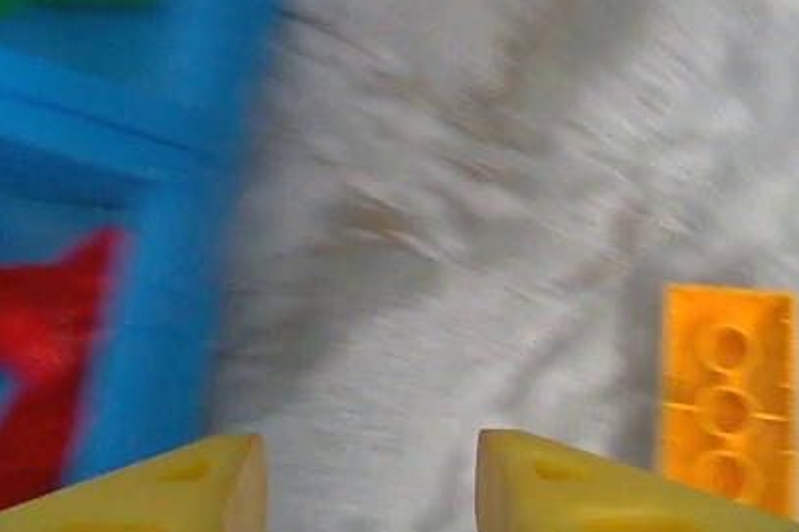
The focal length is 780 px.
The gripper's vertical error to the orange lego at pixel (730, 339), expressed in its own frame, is 5.5 centimetres down.
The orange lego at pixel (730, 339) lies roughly 15.0 centimetres from the fingertips.
